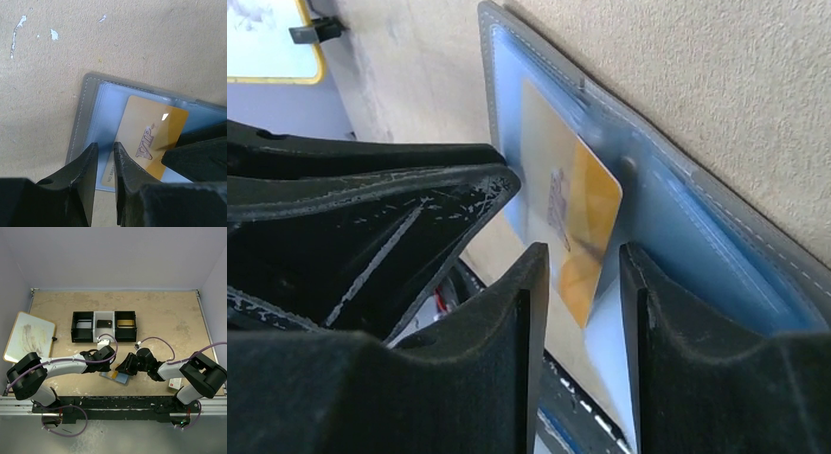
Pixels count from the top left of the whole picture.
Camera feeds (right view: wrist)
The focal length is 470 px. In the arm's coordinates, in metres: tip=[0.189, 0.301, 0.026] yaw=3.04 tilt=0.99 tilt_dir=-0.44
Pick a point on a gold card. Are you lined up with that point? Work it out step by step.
Gold card: pixel (577, 208)
Spot straight below the gripper: (594, 246)
Error right in the image ≈ -0.008 m
Error up in the image ≈ 0.011 m
Image right, in the arm's axes = (cos(yaw), sin(yaw)) = (cos(3.04), sin(3.04)) = (-0.995, 0.101)
Image up, in the arm's axes = (-sin(yaw), cos(yaw)) = (-0.101, -0.995)
Move = error right × image right + error up × image up = -0.008 × (-0.995, 0.101) + 0.011 × (-0.101, -0.995) = (0.007, -0.012) m
New position = tip + move = (0.189, 0.301) + (0.007, -0.012) = (0.196, 0.289) m
Length of the move = √(0.007² + (-0.012)²) = 0.014 m
Lined up (within 0.02 m)? 0.014 < 0.02, so yes
